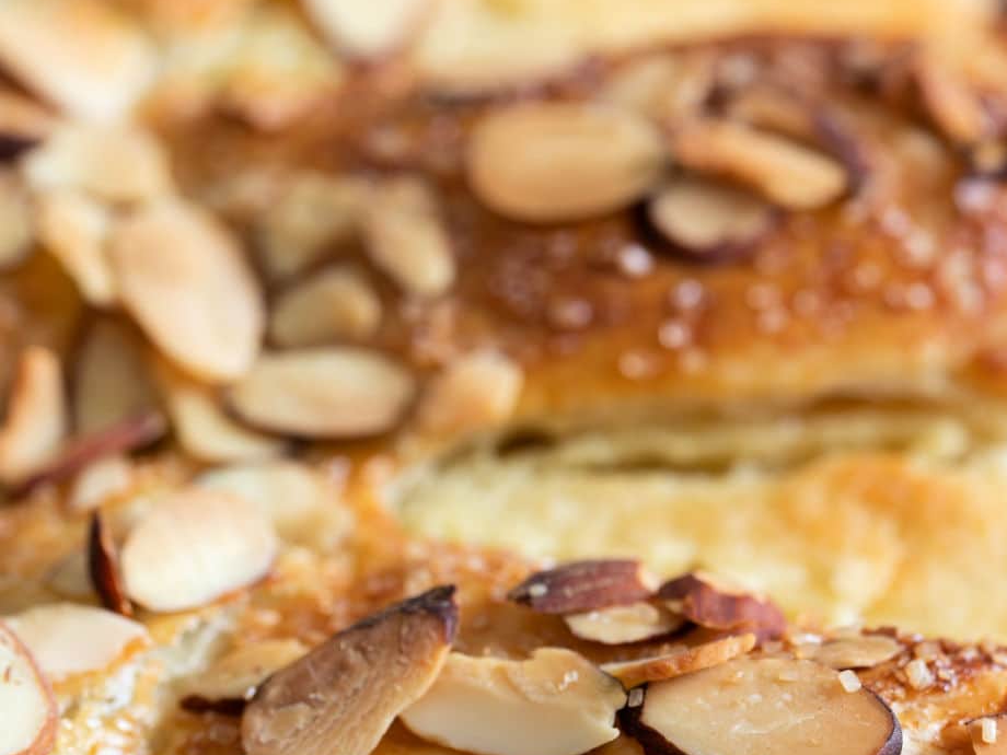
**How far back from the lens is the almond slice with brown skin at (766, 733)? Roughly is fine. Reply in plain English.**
The depth is 0.27 metres.

